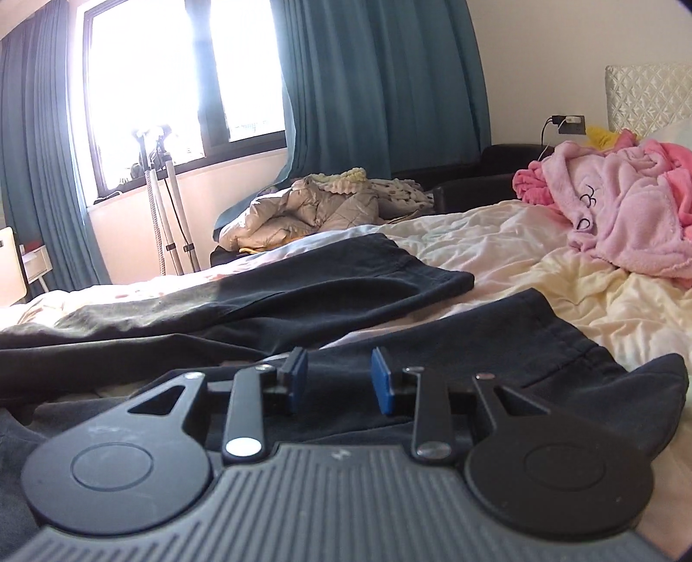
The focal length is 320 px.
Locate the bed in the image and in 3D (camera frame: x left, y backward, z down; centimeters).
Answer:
[562, 303], at (-26.0, -31.0, 3.0)

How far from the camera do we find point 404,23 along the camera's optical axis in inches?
52.43

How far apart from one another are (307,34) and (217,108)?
638 mm

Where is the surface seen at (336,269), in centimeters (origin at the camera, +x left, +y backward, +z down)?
(0.5, -45.9, -1.3)

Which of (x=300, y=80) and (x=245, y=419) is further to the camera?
(x=300, y=80)

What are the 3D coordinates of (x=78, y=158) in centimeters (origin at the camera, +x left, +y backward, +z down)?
(149.1, -129.9, -68.7)

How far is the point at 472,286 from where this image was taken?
1.163 ft

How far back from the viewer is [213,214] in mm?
1576

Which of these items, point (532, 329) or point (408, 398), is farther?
point (532, 329)

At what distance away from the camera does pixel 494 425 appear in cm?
6.0

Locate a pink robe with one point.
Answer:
[619, 208]

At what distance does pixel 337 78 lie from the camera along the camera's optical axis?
138.3cm

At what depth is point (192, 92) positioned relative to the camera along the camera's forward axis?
148.6cm

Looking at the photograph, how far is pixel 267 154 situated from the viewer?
1.561 metres

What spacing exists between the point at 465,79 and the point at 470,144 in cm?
40.1

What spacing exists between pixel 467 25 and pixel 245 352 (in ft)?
6.745

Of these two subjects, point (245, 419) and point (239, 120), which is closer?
point (245, 419)

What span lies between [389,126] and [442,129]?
32.3 centimetres

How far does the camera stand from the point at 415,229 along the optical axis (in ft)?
1.957
